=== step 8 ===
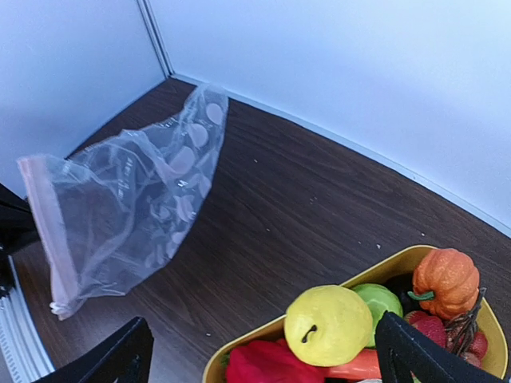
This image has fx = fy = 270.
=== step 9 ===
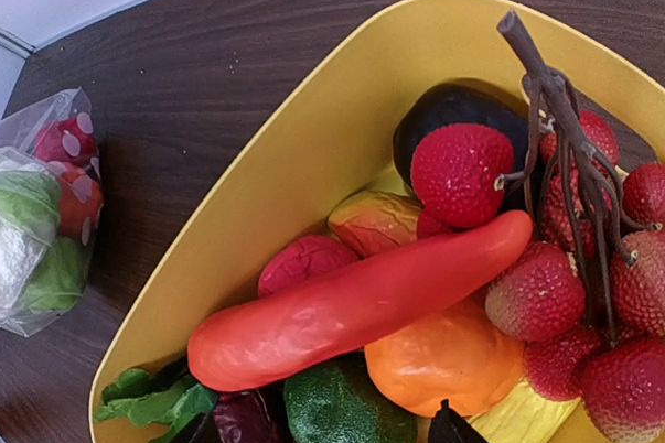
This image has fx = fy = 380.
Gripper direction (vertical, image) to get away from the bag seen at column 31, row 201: down.
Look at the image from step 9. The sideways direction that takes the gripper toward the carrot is left.
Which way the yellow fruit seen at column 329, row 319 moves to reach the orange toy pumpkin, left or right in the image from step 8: right.
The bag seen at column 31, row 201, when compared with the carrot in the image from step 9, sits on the left.
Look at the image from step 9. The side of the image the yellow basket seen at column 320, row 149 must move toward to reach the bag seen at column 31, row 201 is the left.
